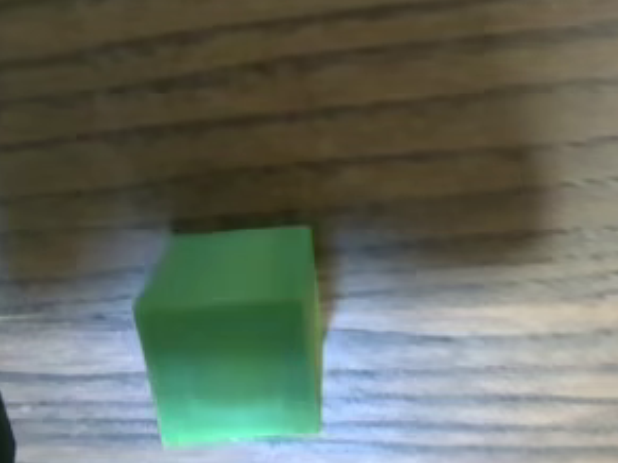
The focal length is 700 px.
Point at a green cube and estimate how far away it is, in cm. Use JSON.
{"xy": [232, 332], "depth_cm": 10.6}
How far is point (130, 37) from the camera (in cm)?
12.0
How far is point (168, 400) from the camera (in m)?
0.109
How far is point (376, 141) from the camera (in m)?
0.126
